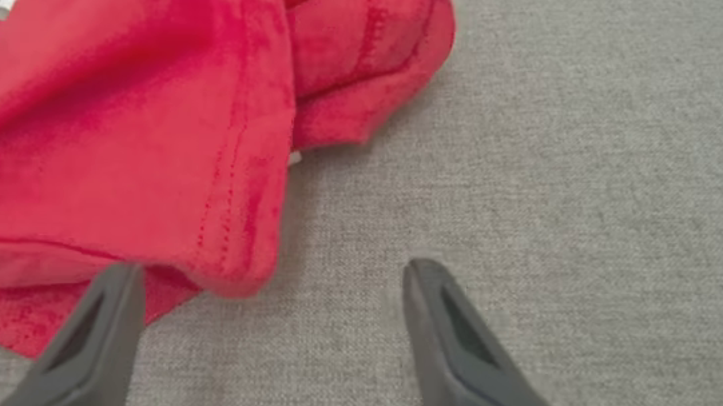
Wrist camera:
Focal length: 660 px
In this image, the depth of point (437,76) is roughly 0.22 metres.
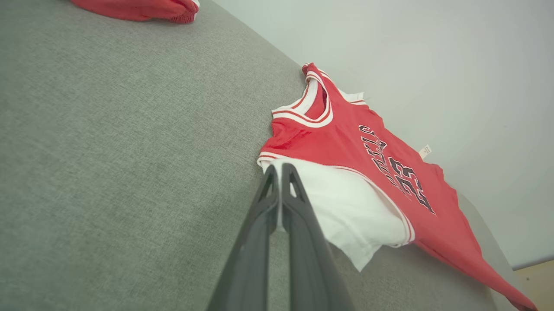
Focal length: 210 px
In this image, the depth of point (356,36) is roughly 0.54 metres.
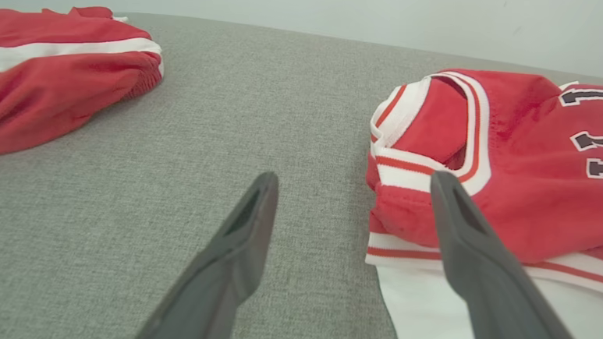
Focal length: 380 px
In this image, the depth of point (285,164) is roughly 0.24 metres.
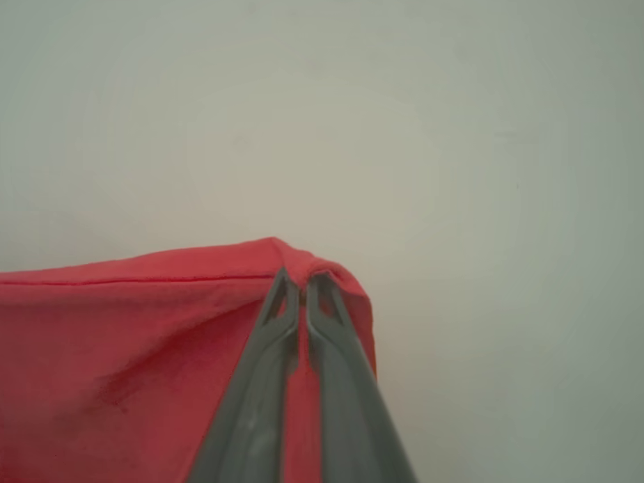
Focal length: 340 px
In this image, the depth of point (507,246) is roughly 0.27 metres.
